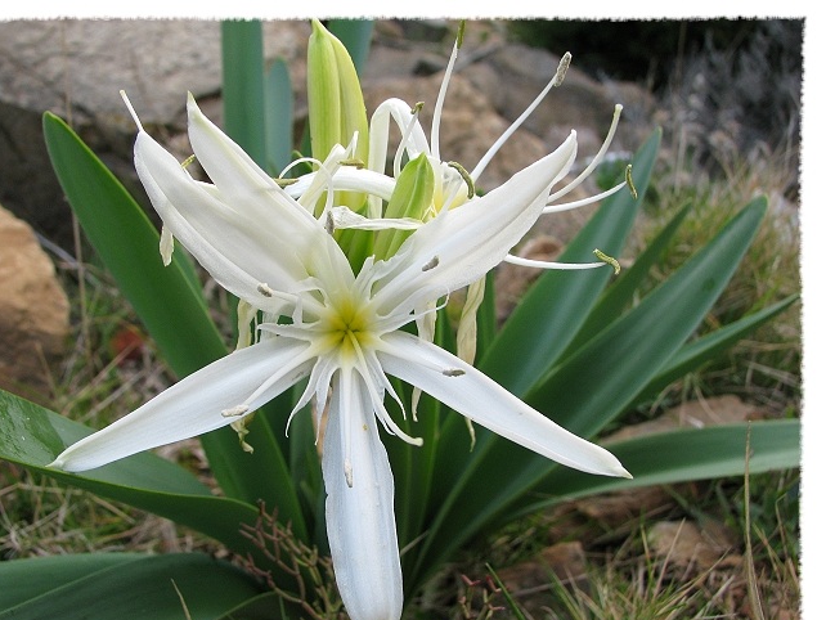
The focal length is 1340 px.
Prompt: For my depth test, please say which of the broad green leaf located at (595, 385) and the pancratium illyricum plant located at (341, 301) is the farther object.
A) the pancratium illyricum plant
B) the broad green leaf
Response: B)

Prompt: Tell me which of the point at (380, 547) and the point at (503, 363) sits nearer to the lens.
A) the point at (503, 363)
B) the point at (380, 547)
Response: B)

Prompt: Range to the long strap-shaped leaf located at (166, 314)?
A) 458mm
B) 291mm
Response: B)

